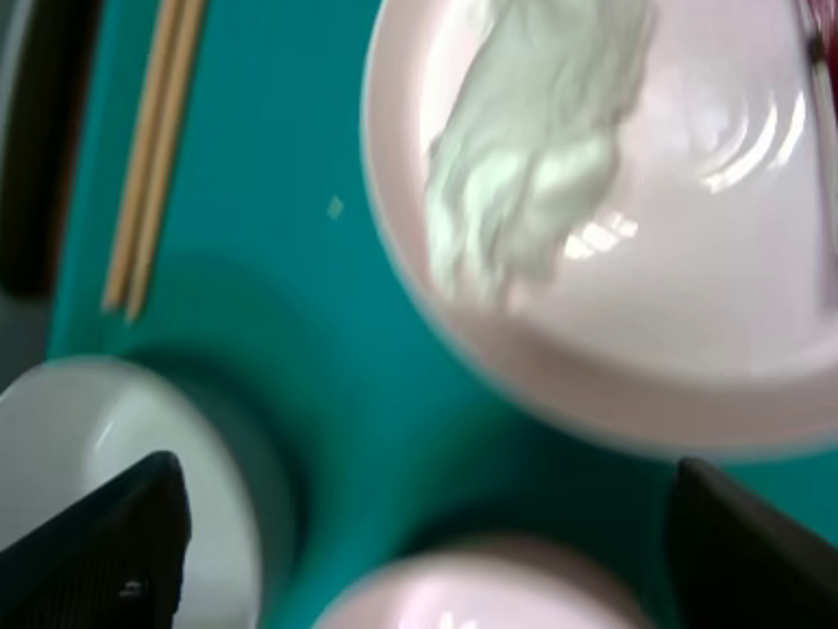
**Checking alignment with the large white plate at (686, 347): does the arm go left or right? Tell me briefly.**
Hmm, right.

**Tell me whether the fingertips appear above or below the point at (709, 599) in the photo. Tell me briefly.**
The fingertips appear above the point at (709, 599) in the photo.

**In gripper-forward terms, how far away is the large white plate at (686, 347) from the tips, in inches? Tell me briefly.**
Around 3.9 inches to go.

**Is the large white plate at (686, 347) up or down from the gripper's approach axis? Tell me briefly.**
Move down.

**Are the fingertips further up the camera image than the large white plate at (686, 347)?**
No.

